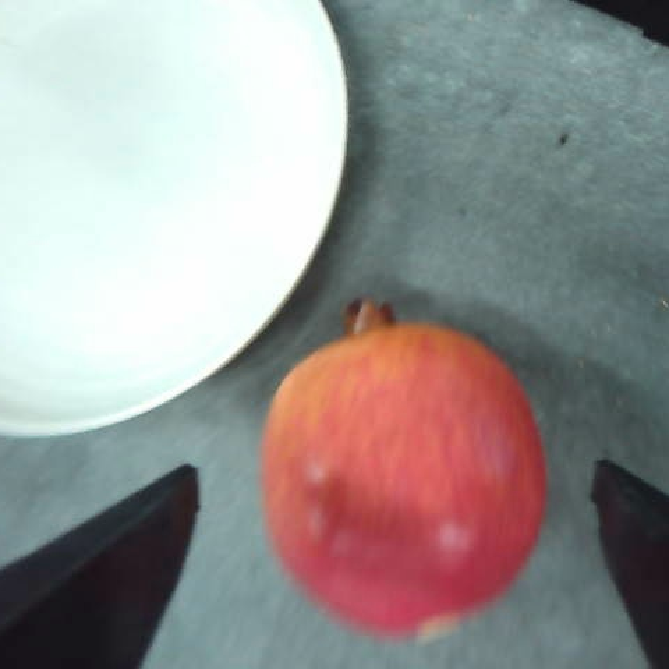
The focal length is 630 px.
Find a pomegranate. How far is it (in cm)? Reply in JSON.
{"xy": [404, 467], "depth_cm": 14.2}
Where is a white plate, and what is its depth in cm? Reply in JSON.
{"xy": [144, 152], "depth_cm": 24.8}
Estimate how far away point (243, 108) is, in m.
0.243
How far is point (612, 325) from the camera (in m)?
0.210
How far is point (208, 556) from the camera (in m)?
0.217
